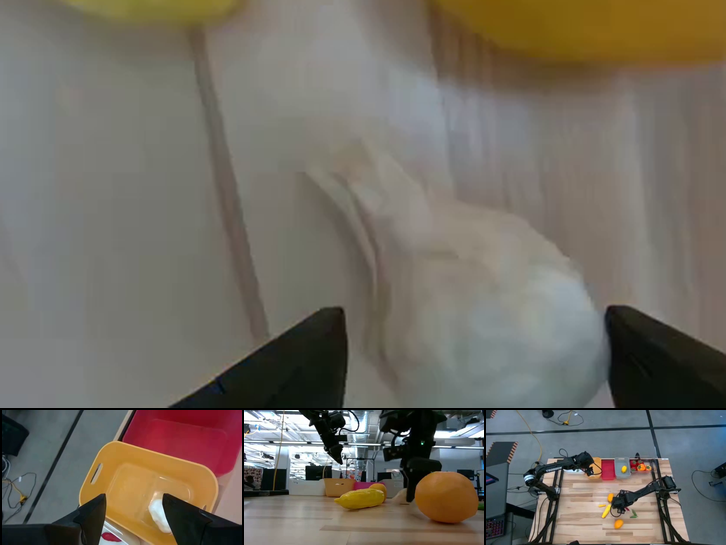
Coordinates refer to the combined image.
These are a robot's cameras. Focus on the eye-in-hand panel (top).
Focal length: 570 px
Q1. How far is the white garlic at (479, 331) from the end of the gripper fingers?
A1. It's 1.5cm.

